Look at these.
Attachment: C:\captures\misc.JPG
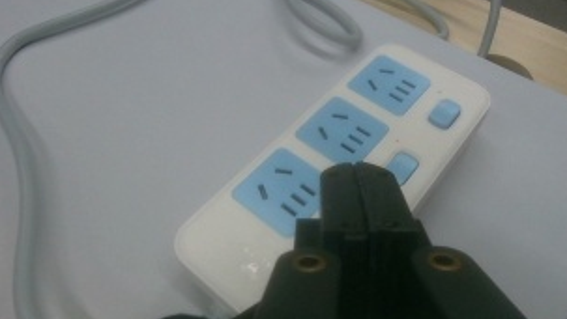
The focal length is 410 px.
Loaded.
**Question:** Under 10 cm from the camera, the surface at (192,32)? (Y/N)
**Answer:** N

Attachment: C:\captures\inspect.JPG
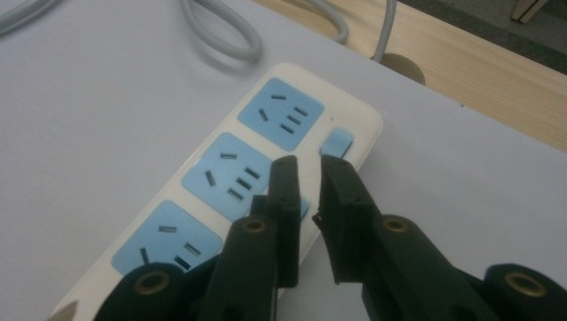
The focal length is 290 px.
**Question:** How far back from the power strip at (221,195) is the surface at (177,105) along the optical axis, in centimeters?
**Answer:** Approximately 5.2 cm

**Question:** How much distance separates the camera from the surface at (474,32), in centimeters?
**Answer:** Approximately 116.6 cm

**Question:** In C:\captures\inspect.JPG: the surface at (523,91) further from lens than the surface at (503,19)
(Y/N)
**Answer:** N

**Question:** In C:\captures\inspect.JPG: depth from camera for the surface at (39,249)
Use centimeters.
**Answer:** Approximately 14.6 cm

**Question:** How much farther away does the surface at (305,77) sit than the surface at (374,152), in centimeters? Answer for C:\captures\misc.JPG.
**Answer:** Approximately 7.0 cm

